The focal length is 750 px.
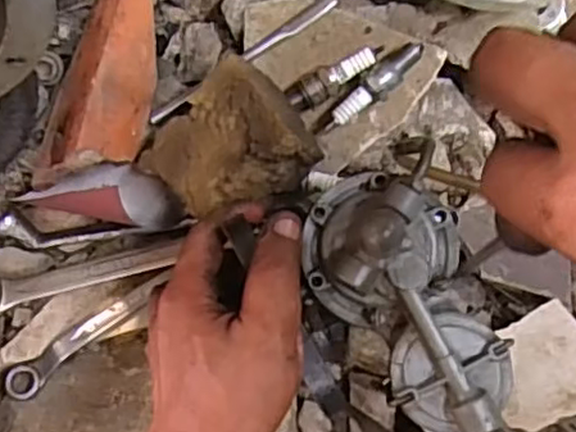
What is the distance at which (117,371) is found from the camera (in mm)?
484

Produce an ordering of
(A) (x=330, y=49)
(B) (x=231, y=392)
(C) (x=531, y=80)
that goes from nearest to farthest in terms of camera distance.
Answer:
(C) (x=531, y=80)
(B) (x=231, y=392)
(A) (x=330, y=49)

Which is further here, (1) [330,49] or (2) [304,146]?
(1) [330,49]

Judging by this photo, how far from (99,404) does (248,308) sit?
18.1 centimetres

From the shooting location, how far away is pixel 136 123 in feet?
1.539

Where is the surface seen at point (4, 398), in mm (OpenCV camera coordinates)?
(-183, 118, 477)

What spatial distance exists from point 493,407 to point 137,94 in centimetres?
27.5

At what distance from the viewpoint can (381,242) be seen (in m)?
0.330

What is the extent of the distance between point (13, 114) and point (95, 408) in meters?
0.196

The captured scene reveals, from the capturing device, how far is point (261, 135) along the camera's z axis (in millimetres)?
418

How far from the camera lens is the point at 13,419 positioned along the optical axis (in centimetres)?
47.3

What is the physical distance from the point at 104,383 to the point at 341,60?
0.834 feet

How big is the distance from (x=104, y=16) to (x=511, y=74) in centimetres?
31.4

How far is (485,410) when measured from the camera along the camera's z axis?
1.118 feet

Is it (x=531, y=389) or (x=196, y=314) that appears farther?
(x=531, y=389)

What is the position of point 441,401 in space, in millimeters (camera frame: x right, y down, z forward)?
(71, 86, 351)

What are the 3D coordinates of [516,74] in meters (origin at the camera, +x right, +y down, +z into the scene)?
(0.061, -0.038, 0.205)

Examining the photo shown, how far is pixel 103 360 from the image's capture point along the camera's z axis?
48.7 cm

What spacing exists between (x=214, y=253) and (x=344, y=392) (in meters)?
0.153

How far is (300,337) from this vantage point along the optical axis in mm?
357

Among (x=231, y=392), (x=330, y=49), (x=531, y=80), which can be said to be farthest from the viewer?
(x=330, y=49)

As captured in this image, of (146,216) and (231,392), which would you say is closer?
(231,392)

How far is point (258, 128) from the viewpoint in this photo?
1.379 feet
